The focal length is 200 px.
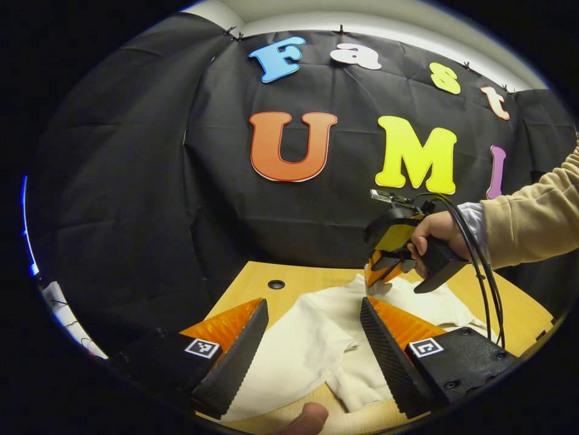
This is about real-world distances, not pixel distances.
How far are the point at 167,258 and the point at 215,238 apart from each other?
23.4 cm

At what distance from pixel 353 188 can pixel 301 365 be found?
22.71 inches

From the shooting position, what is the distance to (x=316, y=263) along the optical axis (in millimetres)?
686

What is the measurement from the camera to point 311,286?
1.822 feet

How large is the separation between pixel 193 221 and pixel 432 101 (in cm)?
111.0

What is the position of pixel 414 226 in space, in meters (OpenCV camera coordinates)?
(0.177, 0.013, 0.232)

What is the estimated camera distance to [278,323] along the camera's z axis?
373mm

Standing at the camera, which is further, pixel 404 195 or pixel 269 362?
pixel 404 195

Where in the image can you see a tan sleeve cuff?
[535,214]

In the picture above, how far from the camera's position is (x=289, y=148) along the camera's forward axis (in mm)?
614

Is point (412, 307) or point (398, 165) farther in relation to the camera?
point (398, 165)

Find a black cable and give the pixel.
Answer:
[487, 270]

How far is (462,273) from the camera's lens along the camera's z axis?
0.50m

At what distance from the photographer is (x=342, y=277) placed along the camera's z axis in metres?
0.60

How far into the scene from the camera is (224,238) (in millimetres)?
732

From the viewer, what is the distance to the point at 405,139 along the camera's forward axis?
527 millimetres

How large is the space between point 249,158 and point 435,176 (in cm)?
67.0

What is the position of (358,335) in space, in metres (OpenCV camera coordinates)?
(0.133, 0.280, 0.311)

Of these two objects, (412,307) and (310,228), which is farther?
(310,228)
